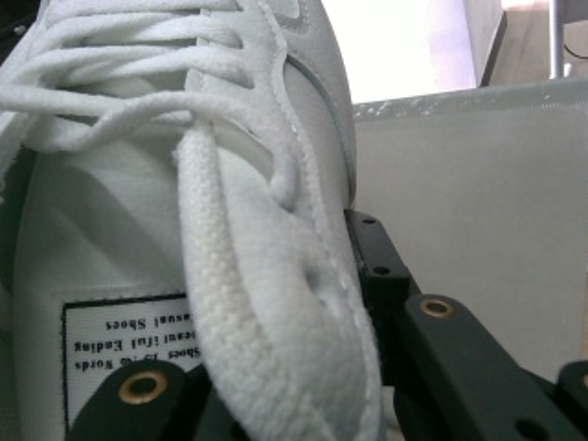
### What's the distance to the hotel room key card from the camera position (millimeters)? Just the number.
Not in the image

